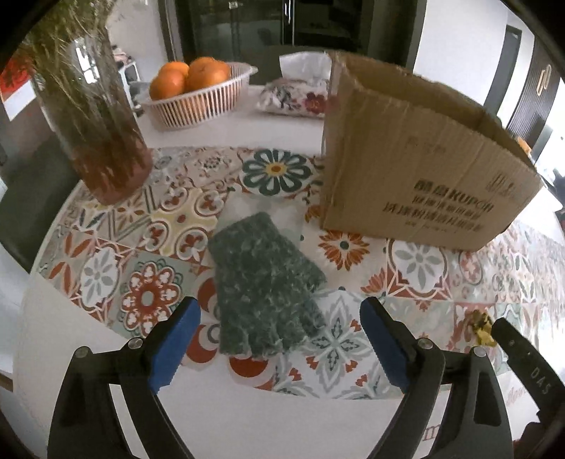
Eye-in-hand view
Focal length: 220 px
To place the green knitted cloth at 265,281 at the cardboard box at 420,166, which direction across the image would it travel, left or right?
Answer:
right
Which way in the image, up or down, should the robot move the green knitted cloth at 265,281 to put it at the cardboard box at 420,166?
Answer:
up
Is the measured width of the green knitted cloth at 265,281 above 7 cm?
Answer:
yes
